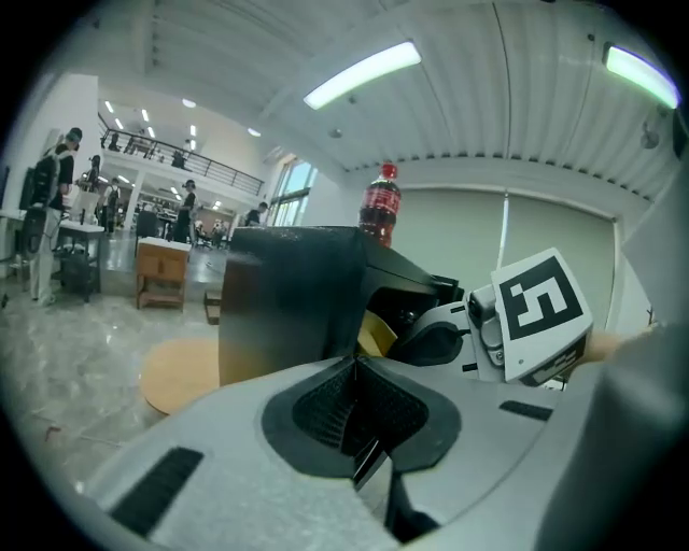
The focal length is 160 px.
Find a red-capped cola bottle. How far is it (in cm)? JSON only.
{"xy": [380, 208], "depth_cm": 22.3}
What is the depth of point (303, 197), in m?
4.522
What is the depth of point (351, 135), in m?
1.925
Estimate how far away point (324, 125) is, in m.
1.804
